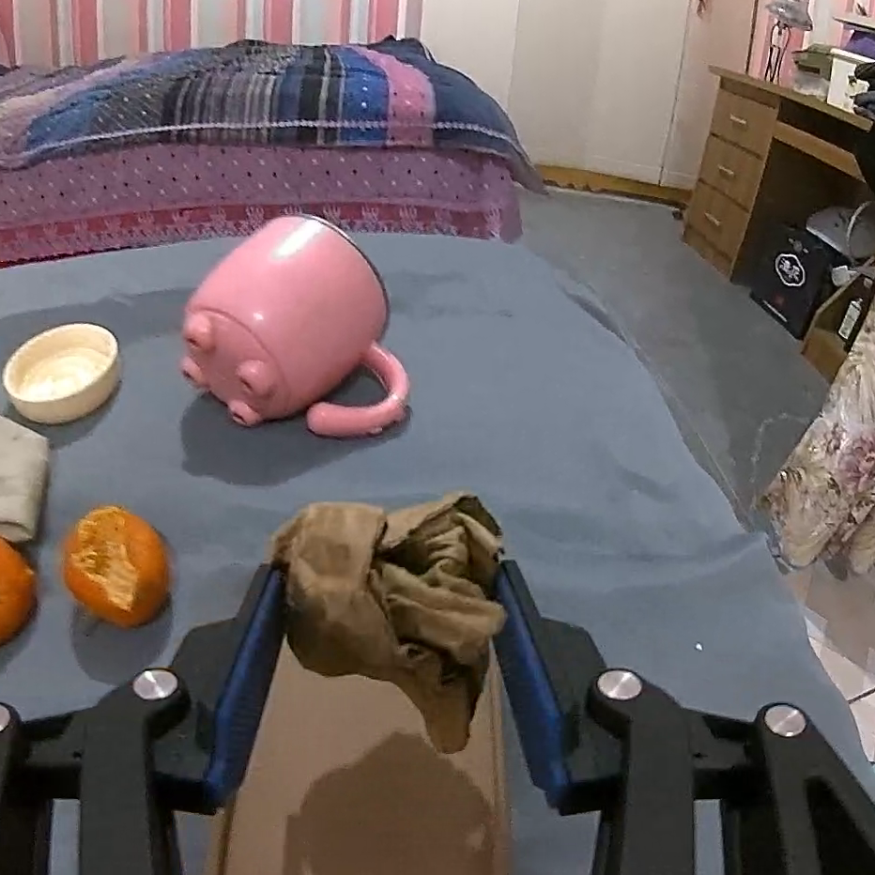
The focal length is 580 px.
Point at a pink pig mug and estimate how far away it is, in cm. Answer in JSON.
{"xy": [287, 305], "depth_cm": 22.0}
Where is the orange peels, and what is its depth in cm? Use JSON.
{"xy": [115, 564], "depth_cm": 16.0}
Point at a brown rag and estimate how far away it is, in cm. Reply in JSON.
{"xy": [402, 597], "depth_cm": 9.9}
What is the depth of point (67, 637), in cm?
15.9
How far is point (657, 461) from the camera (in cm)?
23.7
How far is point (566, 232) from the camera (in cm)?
188.0
